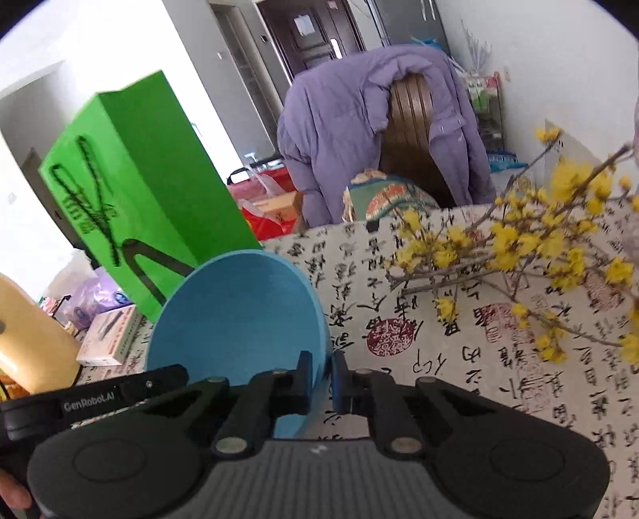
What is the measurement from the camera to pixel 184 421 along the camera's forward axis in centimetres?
6.2

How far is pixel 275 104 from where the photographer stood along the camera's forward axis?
3.355 metres

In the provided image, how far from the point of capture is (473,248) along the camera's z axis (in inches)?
8.91

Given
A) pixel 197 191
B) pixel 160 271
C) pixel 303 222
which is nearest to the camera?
pixel 197 191

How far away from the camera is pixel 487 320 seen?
220mm

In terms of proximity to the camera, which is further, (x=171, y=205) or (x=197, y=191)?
(x=197, y=191)

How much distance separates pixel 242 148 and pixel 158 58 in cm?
125.0

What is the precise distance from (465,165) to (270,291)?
2.532ft

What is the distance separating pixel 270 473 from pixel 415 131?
83.9 centimetres

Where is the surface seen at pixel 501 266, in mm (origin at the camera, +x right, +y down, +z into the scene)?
(136, -16, 195)

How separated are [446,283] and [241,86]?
3.236 m

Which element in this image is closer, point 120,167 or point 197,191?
point 120,167

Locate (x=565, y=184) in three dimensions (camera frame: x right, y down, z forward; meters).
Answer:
(0.121, -0.052, 0.103)

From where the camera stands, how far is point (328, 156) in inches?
31.48

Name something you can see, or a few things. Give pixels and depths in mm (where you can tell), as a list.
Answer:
- yellow jug (27, 339)
- purple jacket (358, 131): 752 mm

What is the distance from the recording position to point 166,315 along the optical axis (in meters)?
0.195

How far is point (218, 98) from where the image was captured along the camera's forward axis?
2.149 m

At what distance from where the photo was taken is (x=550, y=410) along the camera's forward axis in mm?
151
